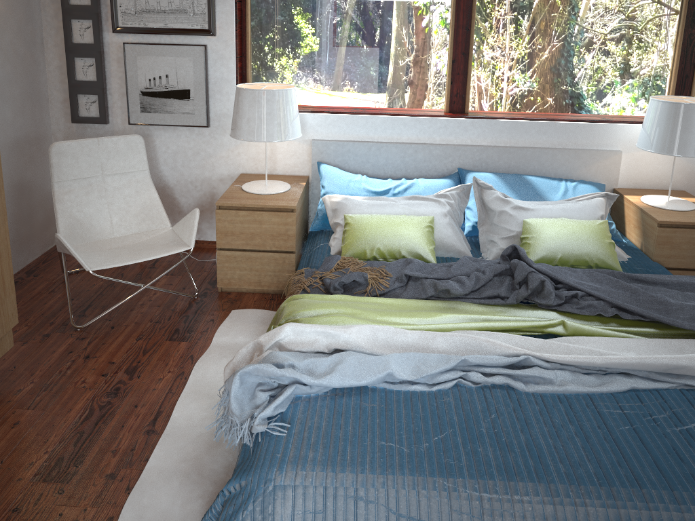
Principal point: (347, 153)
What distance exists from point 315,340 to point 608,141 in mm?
2370

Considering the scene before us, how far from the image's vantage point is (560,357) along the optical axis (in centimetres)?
200

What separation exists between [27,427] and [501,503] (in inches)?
66.6

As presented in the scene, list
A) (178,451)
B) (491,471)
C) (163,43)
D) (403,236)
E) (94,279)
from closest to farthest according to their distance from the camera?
(491,471) < (178,451) < (403,236) < (94,279) < (163,43)

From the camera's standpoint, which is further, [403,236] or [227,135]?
[227,135]

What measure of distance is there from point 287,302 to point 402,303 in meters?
0.46

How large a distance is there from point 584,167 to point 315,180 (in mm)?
1636

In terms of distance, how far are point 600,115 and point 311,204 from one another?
188cm

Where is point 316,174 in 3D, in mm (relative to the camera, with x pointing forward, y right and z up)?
(3673, -192, -134)

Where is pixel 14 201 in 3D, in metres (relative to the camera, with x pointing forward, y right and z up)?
(3.37, -1.89, -0.27)

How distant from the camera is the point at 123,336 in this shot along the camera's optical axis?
9.09 ft

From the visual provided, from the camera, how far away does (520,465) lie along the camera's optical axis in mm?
1624

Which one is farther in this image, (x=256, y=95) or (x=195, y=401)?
(x=256, y=95)

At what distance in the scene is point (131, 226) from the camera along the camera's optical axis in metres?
3.29

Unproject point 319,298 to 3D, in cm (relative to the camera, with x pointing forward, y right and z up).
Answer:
(239, -11, -59)

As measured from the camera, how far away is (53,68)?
143 inches

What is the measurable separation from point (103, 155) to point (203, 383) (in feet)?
4.86

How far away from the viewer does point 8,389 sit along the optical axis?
2369 mm

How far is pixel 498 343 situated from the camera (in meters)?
2.05

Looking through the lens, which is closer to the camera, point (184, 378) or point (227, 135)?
point (184, 378)

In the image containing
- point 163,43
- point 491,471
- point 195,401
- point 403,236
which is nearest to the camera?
point 491,471

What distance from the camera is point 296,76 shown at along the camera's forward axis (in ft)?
12.2

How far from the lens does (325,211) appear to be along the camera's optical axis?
132 inches
